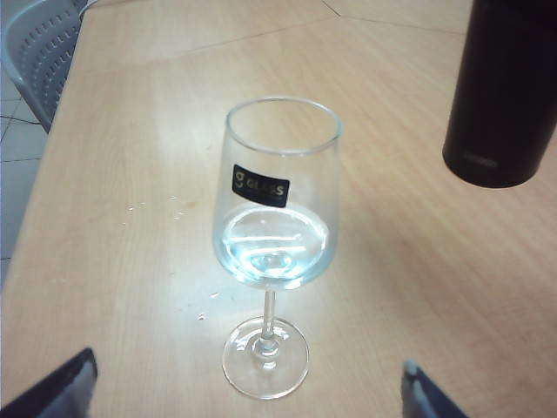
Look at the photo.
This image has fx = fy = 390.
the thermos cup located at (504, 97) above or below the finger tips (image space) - above
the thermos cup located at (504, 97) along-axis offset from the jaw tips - 15.2 cm
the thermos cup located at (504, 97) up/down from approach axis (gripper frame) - 2.9 cm up
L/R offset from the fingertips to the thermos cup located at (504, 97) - 12.5 cm right
